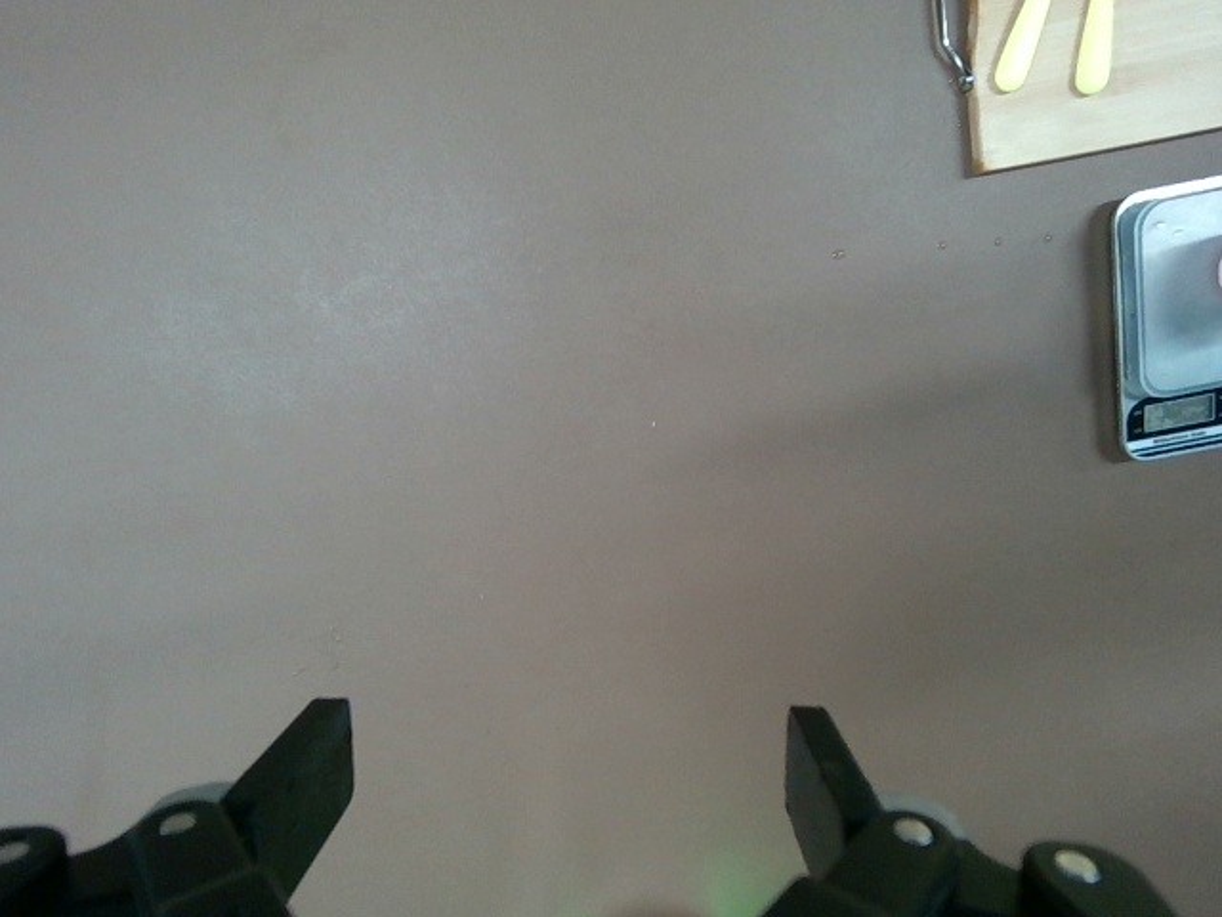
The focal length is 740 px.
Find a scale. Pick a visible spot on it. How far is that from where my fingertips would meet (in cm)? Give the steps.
Where the fingertips would meet: pixel (570, 746), depth ≈ 16.4 cm
Scale: pixel (1165, 228), depth ≈ 52.1 cm
Ahead = object depth - fingertip depth = 52.1 - 16.4 = 35.7 cm
Right of the fingertips ≈ 40.0 cm
Down from the fingertips ≈ -23.2 cm
Total distance = √(ahead² + right² + down²) = √(35.7² + 40.0² + (-23.2)²) = 58.4 cm
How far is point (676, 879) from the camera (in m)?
0.676
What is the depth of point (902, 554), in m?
0.612
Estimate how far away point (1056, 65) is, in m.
0.516
